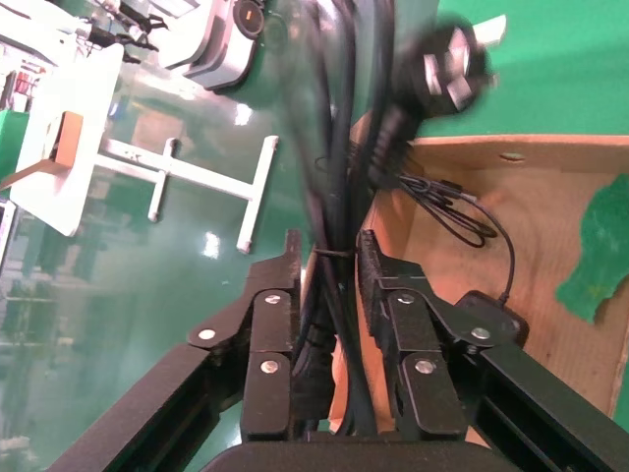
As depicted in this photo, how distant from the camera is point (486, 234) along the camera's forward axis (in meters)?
0.34

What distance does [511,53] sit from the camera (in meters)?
0.35

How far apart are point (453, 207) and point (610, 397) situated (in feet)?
0.56

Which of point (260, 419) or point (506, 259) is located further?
point (506, 259)

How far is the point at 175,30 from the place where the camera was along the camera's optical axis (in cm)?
188.9

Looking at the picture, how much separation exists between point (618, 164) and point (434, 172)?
14.1cm

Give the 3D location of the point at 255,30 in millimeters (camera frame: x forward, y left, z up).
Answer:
(1907, 267, 915)

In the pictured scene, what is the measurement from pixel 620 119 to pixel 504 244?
0.367 ft

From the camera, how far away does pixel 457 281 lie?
35.2 centimetres

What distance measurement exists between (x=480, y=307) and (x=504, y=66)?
198 millimetres

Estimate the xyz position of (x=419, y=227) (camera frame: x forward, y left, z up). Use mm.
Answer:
(387, -94, 7)

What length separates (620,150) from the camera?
264 millimetres

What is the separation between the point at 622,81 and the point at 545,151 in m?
0.07

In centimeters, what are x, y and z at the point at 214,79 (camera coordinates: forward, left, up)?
(196.1, 46.0, 72.1)

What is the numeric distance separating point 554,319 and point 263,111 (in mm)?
1662

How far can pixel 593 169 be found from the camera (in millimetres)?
295

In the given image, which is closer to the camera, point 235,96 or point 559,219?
point 559,219

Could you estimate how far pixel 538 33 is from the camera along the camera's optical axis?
1.116 feet

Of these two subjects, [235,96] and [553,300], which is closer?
[553,300]

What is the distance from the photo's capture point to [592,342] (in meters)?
0.28

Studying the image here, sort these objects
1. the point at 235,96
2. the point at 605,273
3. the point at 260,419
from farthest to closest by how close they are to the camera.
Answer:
1. the point at 235,96
2. the point at 605,273
3. the point at 260,419

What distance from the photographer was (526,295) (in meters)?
0.32

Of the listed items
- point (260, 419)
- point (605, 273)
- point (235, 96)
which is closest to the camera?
point (260, 419)
